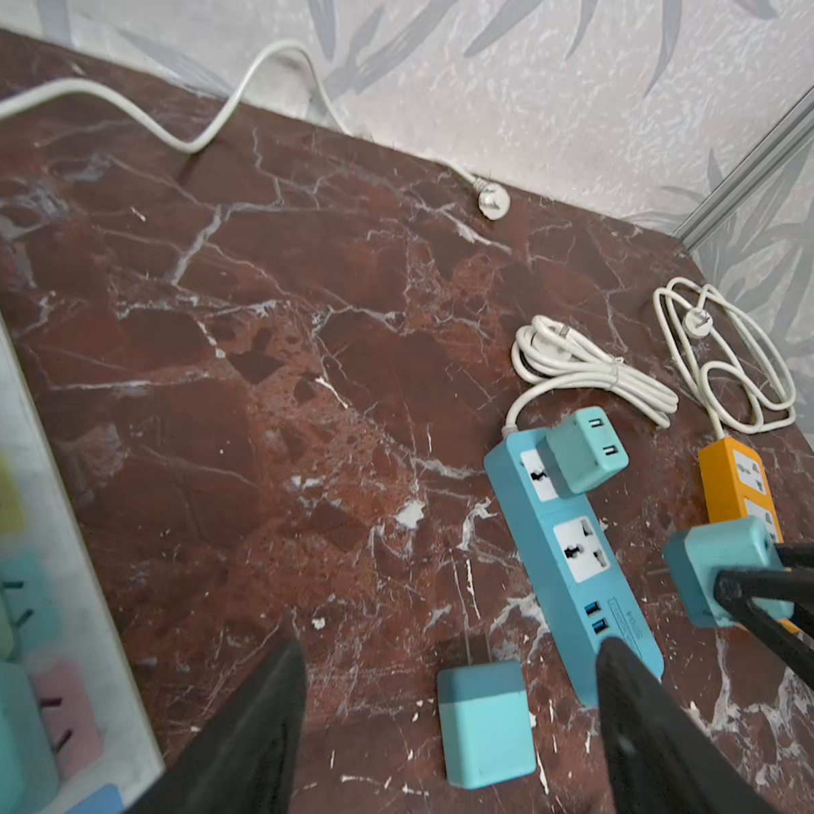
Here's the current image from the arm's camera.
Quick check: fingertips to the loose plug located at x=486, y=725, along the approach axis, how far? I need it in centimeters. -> 6.9 cm
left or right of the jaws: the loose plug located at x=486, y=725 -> Right
